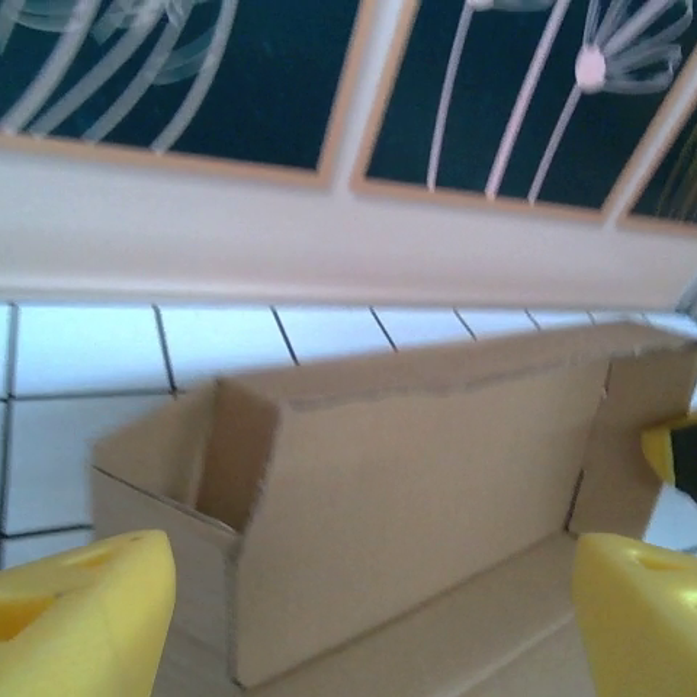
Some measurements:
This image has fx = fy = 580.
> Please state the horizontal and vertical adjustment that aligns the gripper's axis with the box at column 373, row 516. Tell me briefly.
The gripper should go 0.3cm to the right and 11.8cm down.
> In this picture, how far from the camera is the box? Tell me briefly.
About 27.1cm from the camera.
